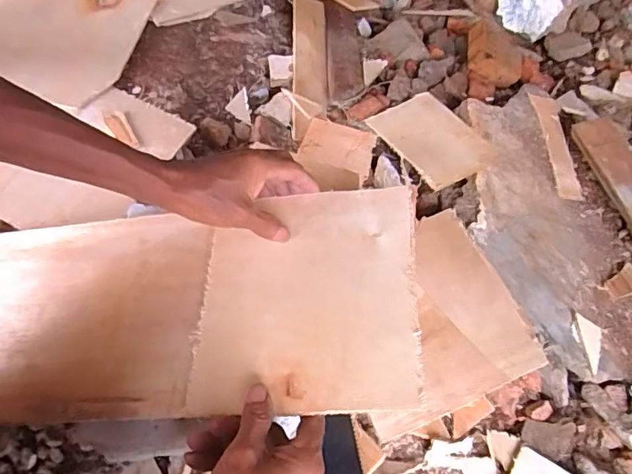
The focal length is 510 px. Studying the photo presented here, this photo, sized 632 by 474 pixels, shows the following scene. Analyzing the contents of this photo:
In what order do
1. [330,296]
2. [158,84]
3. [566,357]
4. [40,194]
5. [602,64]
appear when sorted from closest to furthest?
1. [330,296]
2. [566,357]
3. [40,194]
4. [158,84]
5. [602,64]

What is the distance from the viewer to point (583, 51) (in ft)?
3.032

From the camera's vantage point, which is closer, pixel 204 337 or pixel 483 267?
pixel 204 337

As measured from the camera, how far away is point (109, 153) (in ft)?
1.271

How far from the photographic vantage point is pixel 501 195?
0.665 meters

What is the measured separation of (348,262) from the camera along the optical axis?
17.72 inches

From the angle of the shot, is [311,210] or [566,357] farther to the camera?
[566,357]

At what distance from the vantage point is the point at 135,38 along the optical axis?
72.2cm

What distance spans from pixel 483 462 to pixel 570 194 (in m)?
0.386

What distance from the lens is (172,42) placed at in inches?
30.08

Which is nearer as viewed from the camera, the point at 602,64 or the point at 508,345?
the point at 508,345

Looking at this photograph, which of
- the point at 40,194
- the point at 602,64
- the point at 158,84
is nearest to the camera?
the point at 40,194

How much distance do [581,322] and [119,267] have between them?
512mm

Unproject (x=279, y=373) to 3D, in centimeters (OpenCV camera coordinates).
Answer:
(-2.9, 11.2, 41.6)

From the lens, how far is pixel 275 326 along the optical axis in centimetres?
43.7

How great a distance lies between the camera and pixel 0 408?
0.468 m

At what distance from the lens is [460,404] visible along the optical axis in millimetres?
509

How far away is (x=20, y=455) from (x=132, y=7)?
60.9 cm

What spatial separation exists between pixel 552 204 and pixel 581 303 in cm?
14.3

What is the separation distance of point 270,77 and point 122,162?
0.433 m

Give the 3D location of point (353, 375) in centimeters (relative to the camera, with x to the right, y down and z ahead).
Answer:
(2.9, 10.9, 40.2)

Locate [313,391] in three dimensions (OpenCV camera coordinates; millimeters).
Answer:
(-2, 122, 402)

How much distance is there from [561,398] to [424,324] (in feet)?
0.563
